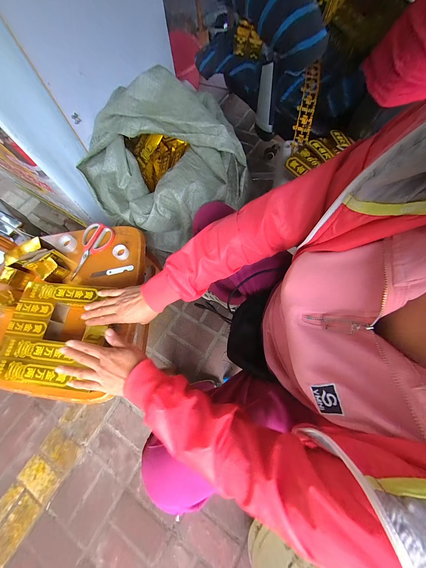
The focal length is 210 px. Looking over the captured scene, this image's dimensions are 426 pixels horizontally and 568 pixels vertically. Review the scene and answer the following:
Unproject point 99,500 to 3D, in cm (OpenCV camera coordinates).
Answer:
(-37.3, 71.4, 67.8)

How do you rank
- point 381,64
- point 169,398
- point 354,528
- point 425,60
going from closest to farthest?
point 354,528
point 169,398
point 425,60
point 381,64

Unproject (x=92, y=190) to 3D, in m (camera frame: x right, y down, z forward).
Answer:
(-0.379, -0.293, 0.644)

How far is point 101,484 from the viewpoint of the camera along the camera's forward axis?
68.7cm

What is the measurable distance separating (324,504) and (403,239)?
243mm

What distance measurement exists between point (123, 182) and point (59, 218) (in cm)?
60.0

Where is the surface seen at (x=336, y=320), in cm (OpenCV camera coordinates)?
(14.5, 4.3, 24.0)

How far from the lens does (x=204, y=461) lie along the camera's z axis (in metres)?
0.255

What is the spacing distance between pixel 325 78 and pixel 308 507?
2.724 feet

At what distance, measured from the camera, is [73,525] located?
2.158ft

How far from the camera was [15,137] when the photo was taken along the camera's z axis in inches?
20.20

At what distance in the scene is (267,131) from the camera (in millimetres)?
639

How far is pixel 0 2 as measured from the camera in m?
0.803

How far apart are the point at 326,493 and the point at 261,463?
0.072m

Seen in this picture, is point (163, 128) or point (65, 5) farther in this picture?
point (65, 5)

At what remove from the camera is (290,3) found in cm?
41.2

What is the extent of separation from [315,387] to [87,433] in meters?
0.895

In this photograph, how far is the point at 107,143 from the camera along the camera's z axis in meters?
0.594

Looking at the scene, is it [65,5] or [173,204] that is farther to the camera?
[65,5]

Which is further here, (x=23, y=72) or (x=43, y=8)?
(x=43, y=8)

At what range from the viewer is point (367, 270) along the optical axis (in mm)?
197

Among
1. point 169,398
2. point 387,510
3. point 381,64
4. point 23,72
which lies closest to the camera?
point 387,510

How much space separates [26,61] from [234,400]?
0.879 m
